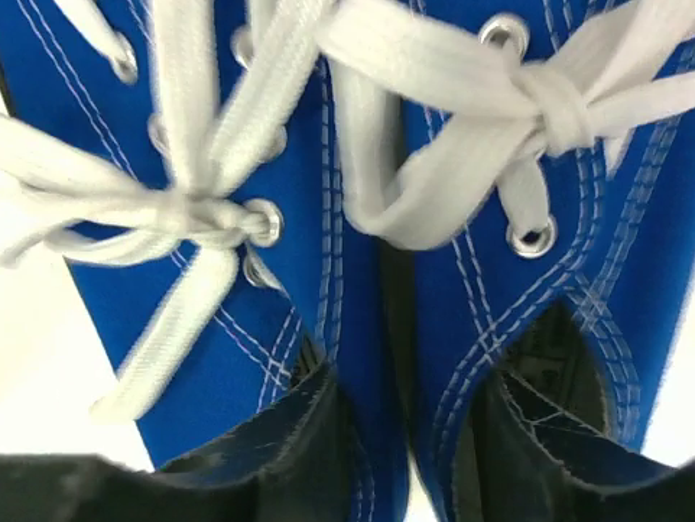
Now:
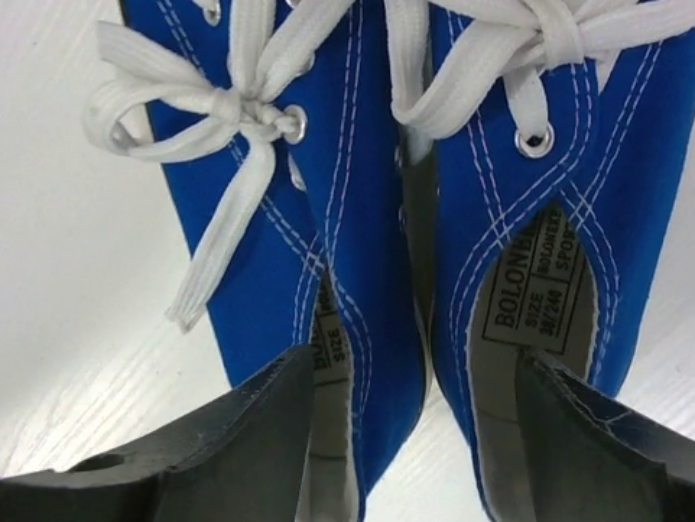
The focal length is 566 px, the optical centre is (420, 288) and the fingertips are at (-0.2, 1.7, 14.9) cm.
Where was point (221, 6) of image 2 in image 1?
[137, 59]
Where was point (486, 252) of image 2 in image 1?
[473, 369]
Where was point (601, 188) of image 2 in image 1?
[610, 280]
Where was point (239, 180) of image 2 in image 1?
[183, 288]
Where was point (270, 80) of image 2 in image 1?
[225, 171]
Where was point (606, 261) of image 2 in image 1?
[616, 368]
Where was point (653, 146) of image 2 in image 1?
[672, 228]
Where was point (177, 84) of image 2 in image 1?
[102, 196]
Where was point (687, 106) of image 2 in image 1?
out of view
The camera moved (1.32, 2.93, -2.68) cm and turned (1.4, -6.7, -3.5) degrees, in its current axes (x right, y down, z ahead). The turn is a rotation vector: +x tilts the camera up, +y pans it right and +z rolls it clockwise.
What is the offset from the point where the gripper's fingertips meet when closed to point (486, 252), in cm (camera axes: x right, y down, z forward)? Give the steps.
Match in image 1: (473, 369)
Lens distortion: small
With the camera's turn undone = (473, 369) rotated by (-1.4, 6.7, 3.5) degrees = (535, 390)
Disparity in y = 390 - 252 = 138 px
Pixels from centre = 390 - 288 = 102 px
Depth = (focal length × move down - pixels from centre × move ahead) / disparity = (566 × 2.93 - 102 × (-2.68)) / 138 = (1658.38 - (-273.36)) / 138 = 1931.74 / 138 = 14.0 cm
Right of the camera = (x - centre x) × depth / focal length = (486 - 420) × 14.0 / 566 = 1.6 cm
Down from the camera = (y - centre y) × depth / focal length = (252 - 288) × 14.0 / 566 = -0.9 cm
From the fingertips = (right, down, depth) - fingertips = (1.6, -0.9, 14.0) - (-0.2, 1.7, 14.9) = (1.8, -2.6, -0.9) cm
Would the fingertips close on that exact spot? no
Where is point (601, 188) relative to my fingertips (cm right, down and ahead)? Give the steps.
Match in image 1: (610, 280)
Lens distortion: small
With the camera's turn undone = (610, 280) rotated by (-1.4, 6.7, 3.5) degrees = (687, 308)
Disparity in y = 308 - 188 = 120 px
Pixels from centre = 308 - 288 = 20 px
Depth = (focal length × move down - pixels from centre × move ahead) / disparity = (566 × 2.93 - 20 × (-2.68)) / 120 = (1658.38 - (-53.6)) / 120 = 1711.98 / 120 = 14.3 cm
Right of the camera = (x - centre x) × depth / focal length = (601 - 420) × 14.3 / 566 = 4.6 cm
Down from the camera = (y - centre y) × depth / focal length = (188 - 288) × 14.3 / 566 = -2.5 cm
From the fingertips = (right, down, depth) - fingertips = (4.6, -2.5, 14.3) - (-0.2, 1.7, 14.9) = (4.8, -4.2, -0.6) cm
Would the fingertips close on that exact spot? no
